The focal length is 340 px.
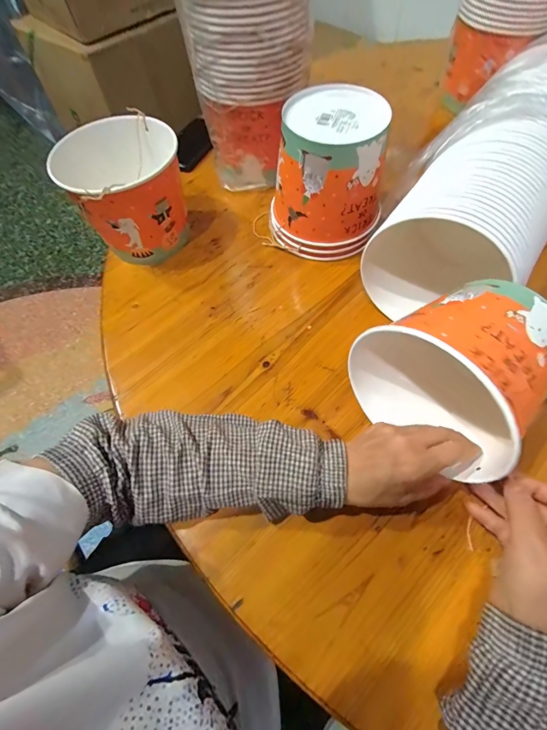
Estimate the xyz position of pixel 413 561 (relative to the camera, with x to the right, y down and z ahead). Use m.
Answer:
(0.134, 0.188, 0.328)

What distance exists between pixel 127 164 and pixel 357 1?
1493 mm

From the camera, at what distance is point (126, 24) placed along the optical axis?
47.50 inches

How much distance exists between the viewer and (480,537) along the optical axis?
33.3cm

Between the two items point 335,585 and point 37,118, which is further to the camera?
point 37,118

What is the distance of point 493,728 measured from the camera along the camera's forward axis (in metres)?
0.231

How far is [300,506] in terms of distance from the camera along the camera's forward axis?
12.14 inches

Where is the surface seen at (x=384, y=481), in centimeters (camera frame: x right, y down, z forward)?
(9.7, 10.2, 30.0)

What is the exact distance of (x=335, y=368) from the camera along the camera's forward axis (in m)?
0.429

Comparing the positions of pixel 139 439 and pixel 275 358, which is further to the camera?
pixel 275 358

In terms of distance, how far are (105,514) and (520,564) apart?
0.337 meters

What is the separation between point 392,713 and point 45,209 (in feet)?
7.599

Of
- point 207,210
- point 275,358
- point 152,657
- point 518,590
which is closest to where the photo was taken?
point 152,657

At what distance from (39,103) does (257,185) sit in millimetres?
2272

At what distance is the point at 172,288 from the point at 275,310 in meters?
0.156

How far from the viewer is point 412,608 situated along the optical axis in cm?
31.0

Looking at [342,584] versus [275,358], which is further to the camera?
[275,358]

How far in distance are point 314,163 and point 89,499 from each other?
422mm

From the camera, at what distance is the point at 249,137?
0.524 meters

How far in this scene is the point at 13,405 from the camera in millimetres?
1273

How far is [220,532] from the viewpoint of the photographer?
346mm

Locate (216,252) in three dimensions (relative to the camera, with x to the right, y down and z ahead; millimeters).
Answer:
(-88, -174, 528)

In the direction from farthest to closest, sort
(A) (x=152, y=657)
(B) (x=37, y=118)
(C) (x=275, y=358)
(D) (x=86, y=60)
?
(B) (x=37, y=118), (D) (x=86, y=60), (C) (x=275, y=358), (A) (x=152, y=657)
